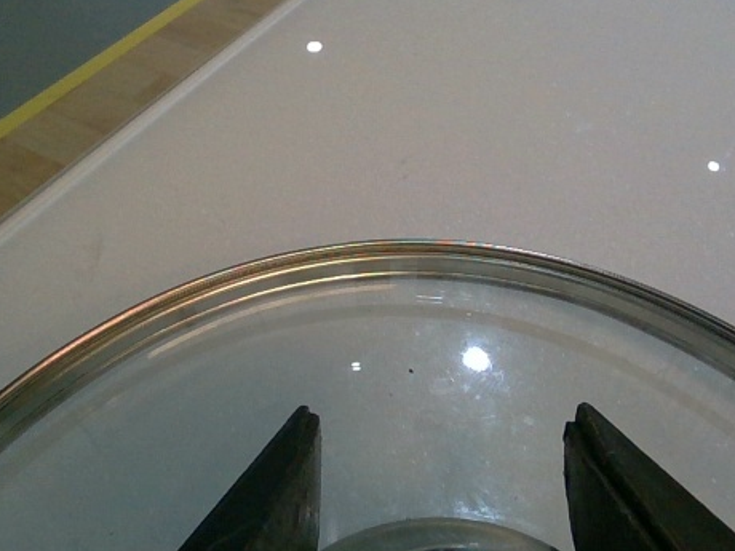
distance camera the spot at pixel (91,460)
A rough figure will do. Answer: ~6 inches
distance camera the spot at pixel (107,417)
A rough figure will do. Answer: ~6 inches
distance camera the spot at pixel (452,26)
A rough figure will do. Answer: ~10 inches
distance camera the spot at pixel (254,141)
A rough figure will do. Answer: ~8 inches
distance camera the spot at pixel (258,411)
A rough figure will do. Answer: ~6 inches
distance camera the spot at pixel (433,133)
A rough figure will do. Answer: ~9 inches
